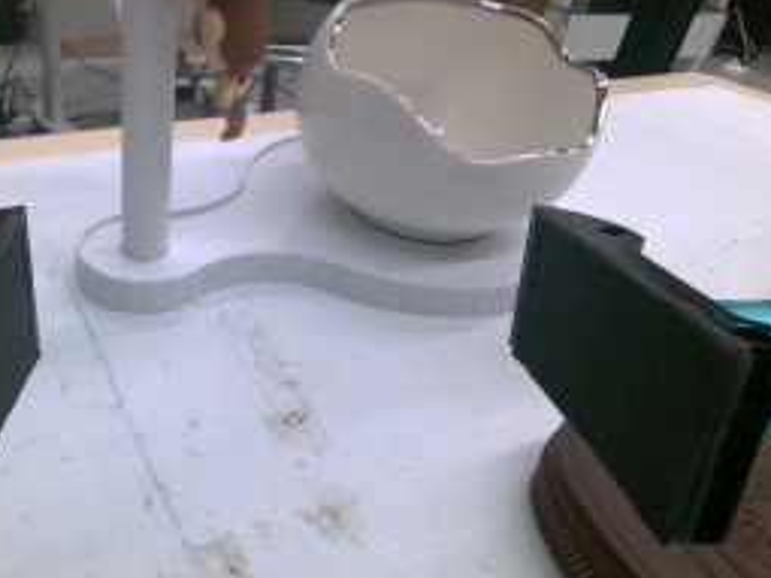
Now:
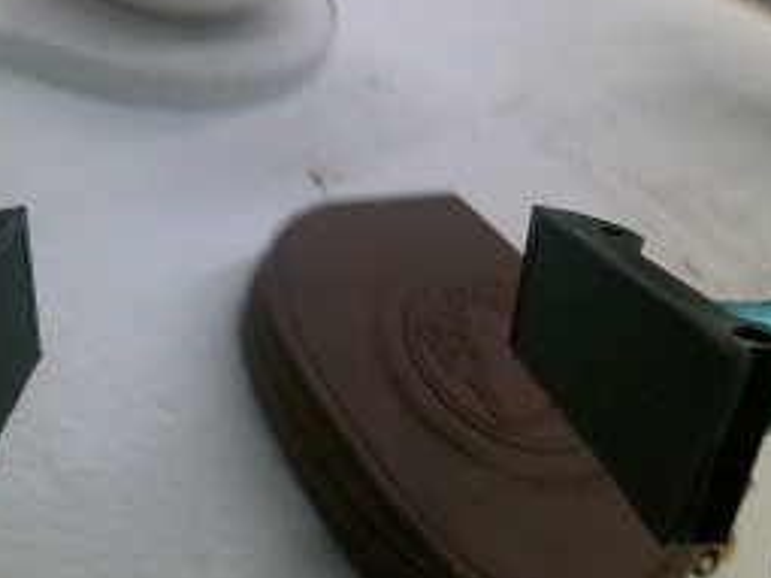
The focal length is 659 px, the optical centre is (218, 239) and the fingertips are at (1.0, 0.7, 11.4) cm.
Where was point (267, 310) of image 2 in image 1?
[563, 482]
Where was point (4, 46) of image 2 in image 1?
[305, 268]
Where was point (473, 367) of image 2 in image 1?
out of view
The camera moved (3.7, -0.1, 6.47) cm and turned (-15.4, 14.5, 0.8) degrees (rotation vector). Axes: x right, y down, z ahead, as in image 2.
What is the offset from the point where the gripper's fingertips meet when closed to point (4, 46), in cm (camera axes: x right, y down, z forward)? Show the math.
Same point in image 1: (305, 268)
Lens distortion: small
With the camera's turn undone = (305, 268) rotated by (15.4, -14.5, -0.8) degrees = (136, 87)
Disparity in x = 136 - 4 = 132 px
Pixels from centre = 136 - 218 = -82 px
Depth = (focal length * move right - pixels from centre * move ahead) / disparity = (659 * 3.7 - (-82) * 6.47) / 132 = (2438.3 - (-530.54)) / 132 = 2968.84 / 132 = 22.5 cm
Right of the camera = (x - centre x) * depth / focal length = (4 - 218) * 22.5 / 659 = -7.3 cm
Down from the camera = (y - centre y) * depth / focal length = (46 - 239) * 22.5 / 659 = -6.6 cm
From the fingertips = (right, down, depth) - fingertips = (-7.3, -6.6, 22.5) - (1.0, 0.7, 11.4) = (-8.3, -7.3, 11.1) cm
Between the fingers? no
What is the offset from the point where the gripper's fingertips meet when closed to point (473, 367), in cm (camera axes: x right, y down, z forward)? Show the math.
Same point in image 1: out of view, so can't triangulate
Estimated depth ≈ 14.8 cm
Right of the camera = (x - centre x) * depth / focal length = (473 - 218) * 14.8 / 659 = 5.7 cm
Down from the camera = (y - centre y) * depth / focal length = (367 - 239) * 14.8 / 659 = 2.9 cm
From the fingertips = (right, down, depth) - fingertips = (5.7, 2.9, 14.8) - (1.0, 0.7, 11.4) = (4.7, 2.2, 3.4) cm
Between the fingers? no
